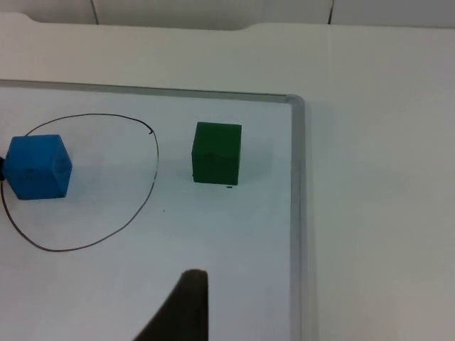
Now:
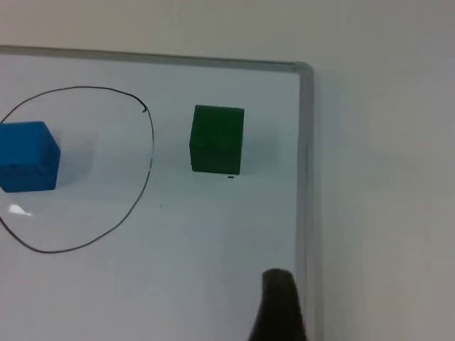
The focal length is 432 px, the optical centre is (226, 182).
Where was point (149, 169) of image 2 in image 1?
[154, 180]
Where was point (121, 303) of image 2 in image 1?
[124, 296]
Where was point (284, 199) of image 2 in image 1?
[279, 205]
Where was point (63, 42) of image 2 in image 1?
[79, 79]
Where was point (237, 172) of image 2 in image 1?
[236, 183]
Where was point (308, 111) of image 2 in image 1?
[299, 134]
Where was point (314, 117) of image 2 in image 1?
[305, 138]
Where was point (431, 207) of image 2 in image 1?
[417, 213]
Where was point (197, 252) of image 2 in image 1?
[197, 251]
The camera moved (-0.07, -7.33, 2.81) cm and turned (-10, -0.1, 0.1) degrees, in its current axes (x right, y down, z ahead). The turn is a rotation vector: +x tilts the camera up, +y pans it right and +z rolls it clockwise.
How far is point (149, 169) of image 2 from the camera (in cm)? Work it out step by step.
Same point in image 1: (154, 180)
Lens distortion: small
Corrected for the turn = (154, 180) rotated by (10, 0.1, -0.1) degrees = (154, 104)
Shift in y = 104 − 169 = -65 px
Pixels from centre = 104 − 182 = -78 px
Depth = (focal length × move down − pixels from centre × move ahead) / shift = (432 × (-7.33) − (-78) × 2.81) / (-65) = (-3166.56 − (-219.18)) / (-65) = -2947.38 / (-65) = 45.3 cm
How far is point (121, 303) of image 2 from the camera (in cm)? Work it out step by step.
Same point in image 1: (124, 296)
Lens distortion: small
Corrected for the turn = (124, 296) rotated by (10, 0.1, -0.1) degrees = (128, 218)
Shift in y = 218 − 303 = -85 px
Pixels from centre = 218 − 182 = 36 px
Depth = (focal length × move down − pixels from centre × move ahead) / shift = (432 × (-7.33) − 36 × 2.81) / (-85) = (-3166.56 − 101.16) / (-85) = -3267.72 / (-85) = 38.4 cm
